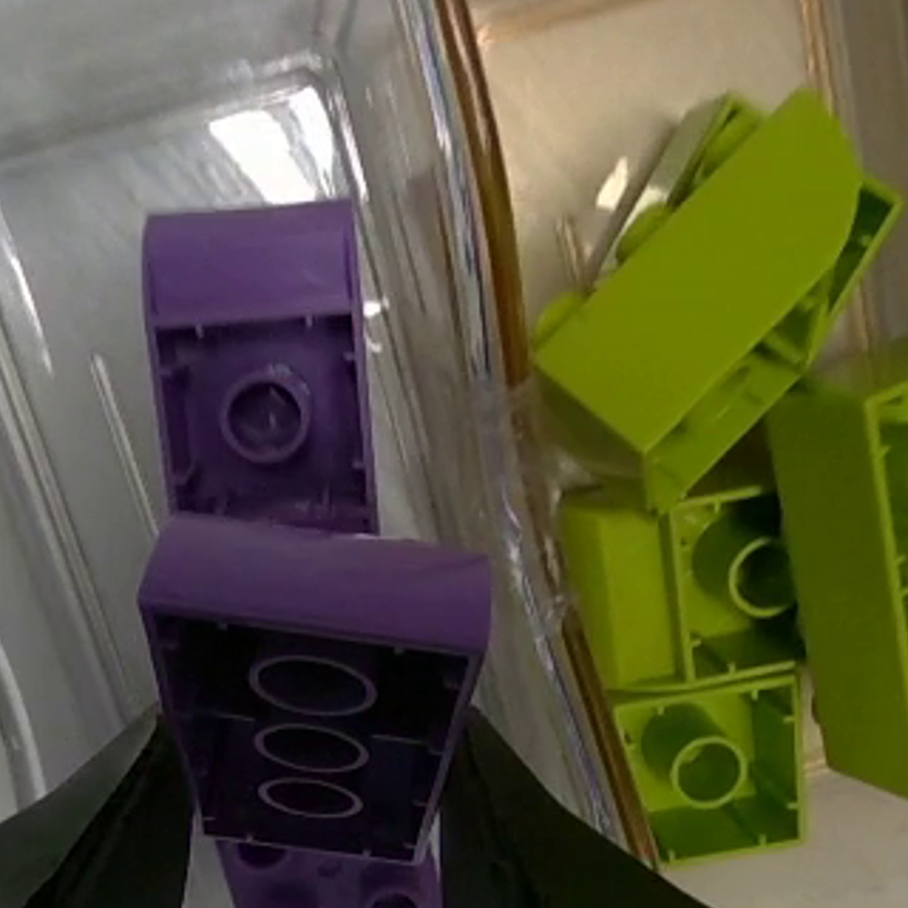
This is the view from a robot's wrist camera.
Robot, how far are your fingertips from the purple plastic brick at (307, 716) in m?
0.031 m
